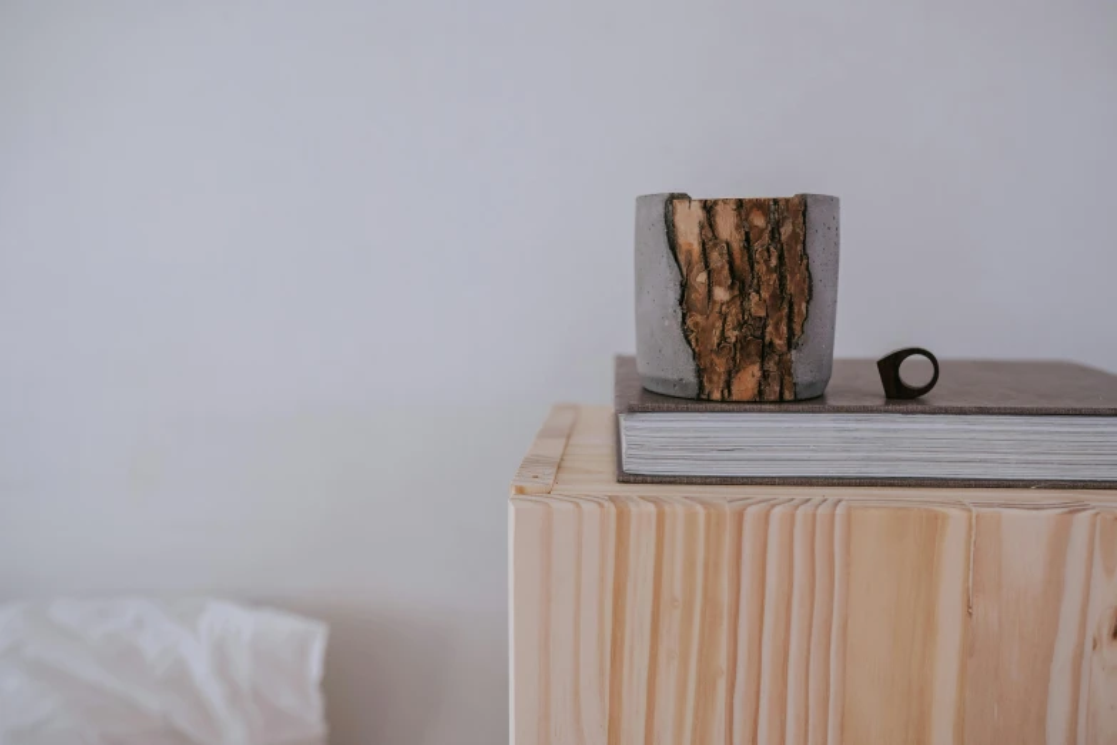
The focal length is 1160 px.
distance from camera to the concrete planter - 0.51 m
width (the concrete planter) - 0.09 m
